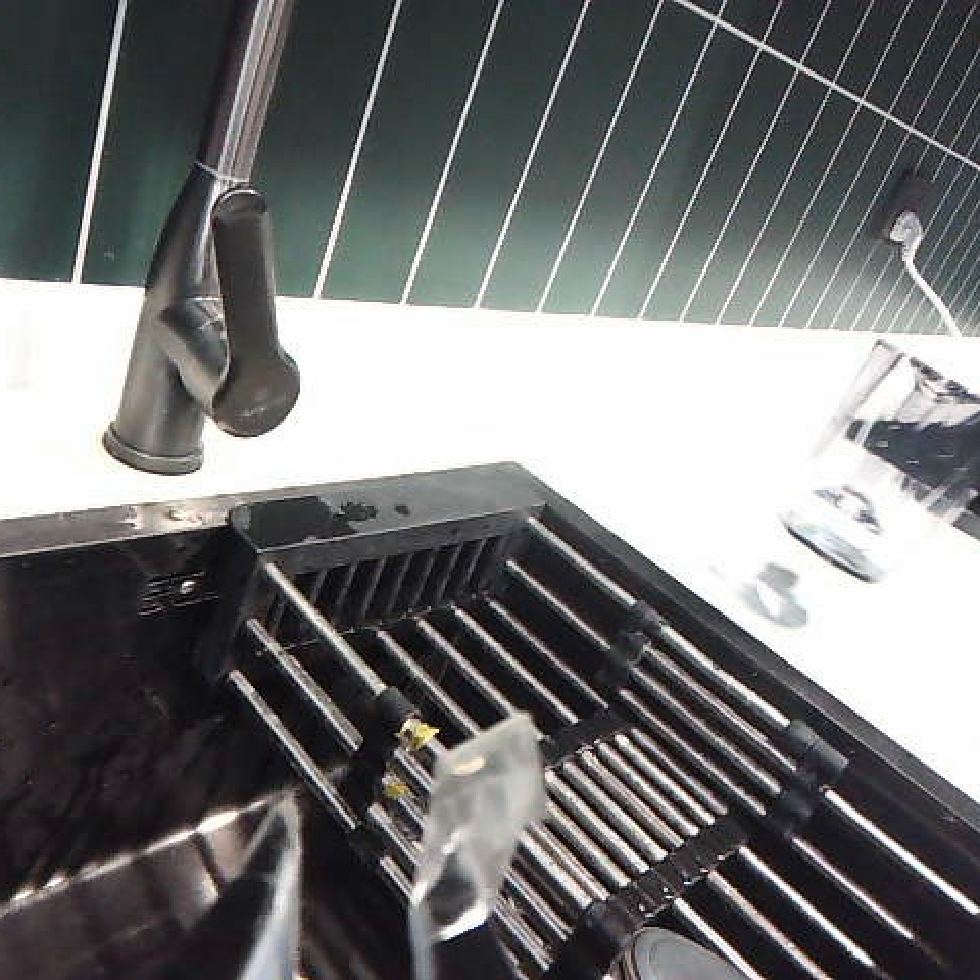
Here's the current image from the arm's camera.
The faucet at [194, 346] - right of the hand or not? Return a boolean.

false

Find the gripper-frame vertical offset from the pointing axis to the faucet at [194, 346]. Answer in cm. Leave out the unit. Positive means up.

-5.7

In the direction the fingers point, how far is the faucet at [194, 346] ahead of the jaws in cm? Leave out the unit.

31.0

